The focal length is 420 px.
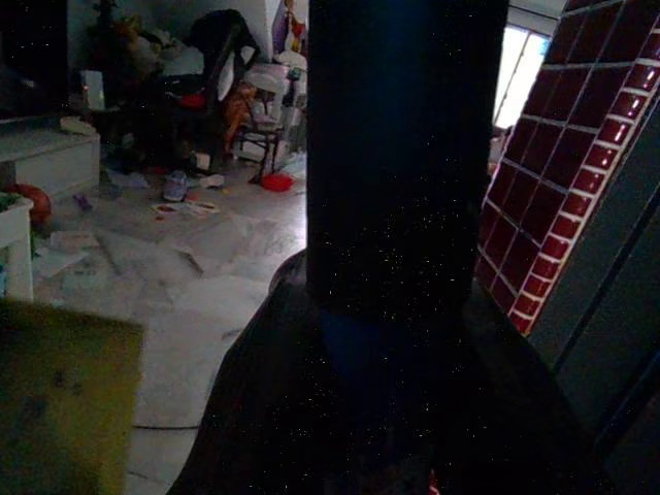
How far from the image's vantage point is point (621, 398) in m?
0.374

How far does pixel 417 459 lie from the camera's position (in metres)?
0.067

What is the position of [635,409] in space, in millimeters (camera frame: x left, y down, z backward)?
(-268, 146, -369)

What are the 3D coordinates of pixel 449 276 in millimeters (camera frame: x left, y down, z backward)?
(-17, 5, -60)

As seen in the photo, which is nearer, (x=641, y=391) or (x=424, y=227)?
(x=424, y=227)

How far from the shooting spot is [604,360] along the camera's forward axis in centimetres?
37.1

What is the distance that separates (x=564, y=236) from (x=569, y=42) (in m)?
0.211

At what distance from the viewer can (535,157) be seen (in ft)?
1.389

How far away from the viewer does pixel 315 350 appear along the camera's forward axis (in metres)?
0.061

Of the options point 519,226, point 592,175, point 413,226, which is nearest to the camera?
point 413,226

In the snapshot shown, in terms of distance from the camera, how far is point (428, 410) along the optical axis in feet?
0.217

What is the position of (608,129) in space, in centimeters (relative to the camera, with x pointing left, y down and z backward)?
(-21.5, -8.7, -32.3)

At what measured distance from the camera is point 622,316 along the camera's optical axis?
0.354 meters

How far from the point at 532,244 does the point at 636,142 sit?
0.367 feet

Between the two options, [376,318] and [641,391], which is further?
[641,391]

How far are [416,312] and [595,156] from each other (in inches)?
13.47

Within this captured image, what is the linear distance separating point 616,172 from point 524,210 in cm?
10.0

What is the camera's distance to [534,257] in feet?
1.206

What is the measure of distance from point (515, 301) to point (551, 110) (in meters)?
0.195

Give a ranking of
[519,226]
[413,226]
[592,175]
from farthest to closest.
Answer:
1. [519,226]
2. [592,175]
3. [413,226]

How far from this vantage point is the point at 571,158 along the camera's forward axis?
0.356 meters

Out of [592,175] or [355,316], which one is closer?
[355,316]

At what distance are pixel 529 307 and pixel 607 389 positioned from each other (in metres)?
0.105
